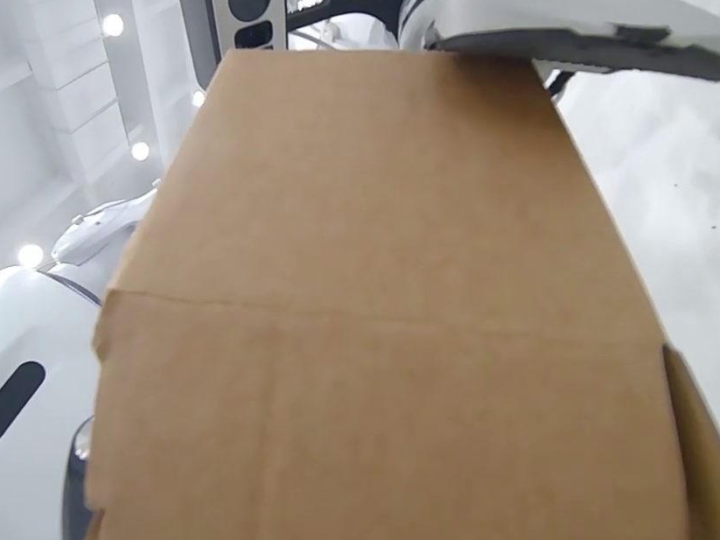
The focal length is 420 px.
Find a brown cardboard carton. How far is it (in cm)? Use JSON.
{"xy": [400, 414], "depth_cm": 4.9}
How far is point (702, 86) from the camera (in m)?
0.219
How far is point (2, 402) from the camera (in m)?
0.324
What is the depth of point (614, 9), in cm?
7.3
